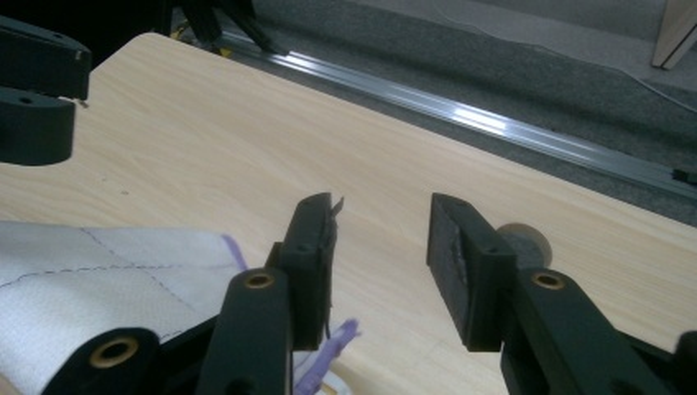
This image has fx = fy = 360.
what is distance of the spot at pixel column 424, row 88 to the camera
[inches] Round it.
around 49 inches

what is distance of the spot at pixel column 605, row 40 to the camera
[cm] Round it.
around 128 centimetres

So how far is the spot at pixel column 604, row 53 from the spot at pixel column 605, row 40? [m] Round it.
around 0.07 metres

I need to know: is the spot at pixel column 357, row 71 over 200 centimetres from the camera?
nope

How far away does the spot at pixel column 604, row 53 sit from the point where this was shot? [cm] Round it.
around 125 centimetres

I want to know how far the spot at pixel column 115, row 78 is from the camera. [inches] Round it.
around 18 inches

